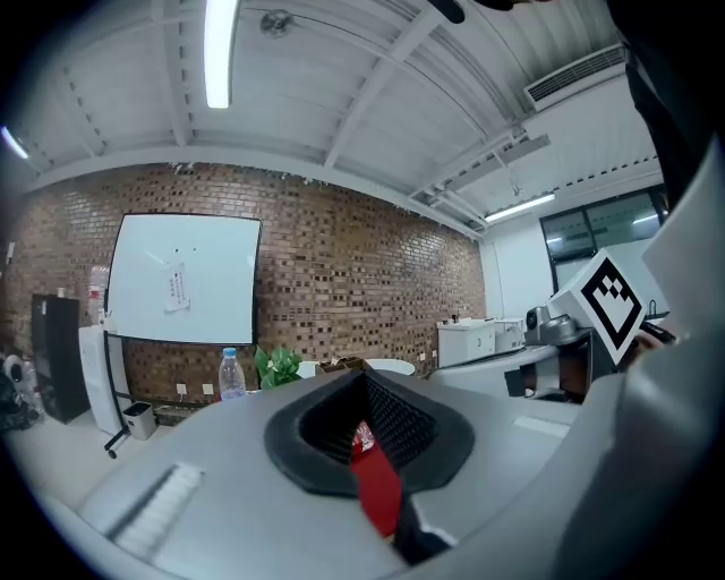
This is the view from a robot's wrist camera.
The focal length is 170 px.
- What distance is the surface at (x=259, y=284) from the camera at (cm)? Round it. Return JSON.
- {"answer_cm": 134}
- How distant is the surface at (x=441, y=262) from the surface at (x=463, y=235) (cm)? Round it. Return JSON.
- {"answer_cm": 116}
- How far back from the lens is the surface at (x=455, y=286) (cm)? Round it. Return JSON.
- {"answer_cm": 269}
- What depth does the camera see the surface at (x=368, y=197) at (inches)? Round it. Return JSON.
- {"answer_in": 80}
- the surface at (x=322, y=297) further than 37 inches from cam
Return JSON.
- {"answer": true}
